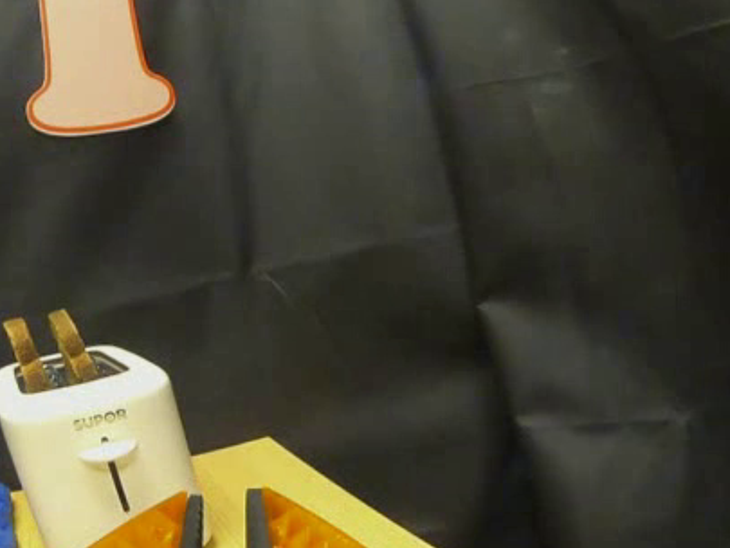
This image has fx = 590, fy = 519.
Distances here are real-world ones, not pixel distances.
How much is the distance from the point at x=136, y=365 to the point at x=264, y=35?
A straight line from the point at x=136, y=365 to the point at x=264, y=35 would be 45.2 cm long.
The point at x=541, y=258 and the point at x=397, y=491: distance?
Straight-line distance, the point at x=541, y=258 to the point at x=397, y=491: 32.1 cm.
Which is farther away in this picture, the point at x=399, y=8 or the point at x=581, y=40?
Looking at the point at x=399, y=8 and the point at x=581, y=40, the one further back is the point at x=399, y=8.
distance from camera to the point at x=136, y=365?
Measured from the camera, the point at x=136, y=365 is 38.3 cm away.
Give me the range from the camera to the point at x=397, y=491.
Looking through the camera, the point at x=397, y=491 is about 60.4 cm away.
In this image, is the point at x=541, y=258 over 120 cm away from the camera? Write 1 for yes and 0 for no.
0
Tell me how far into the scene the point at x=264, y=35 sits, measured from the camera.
The depth at the point at x=264, y=35 is 60.6 cm.
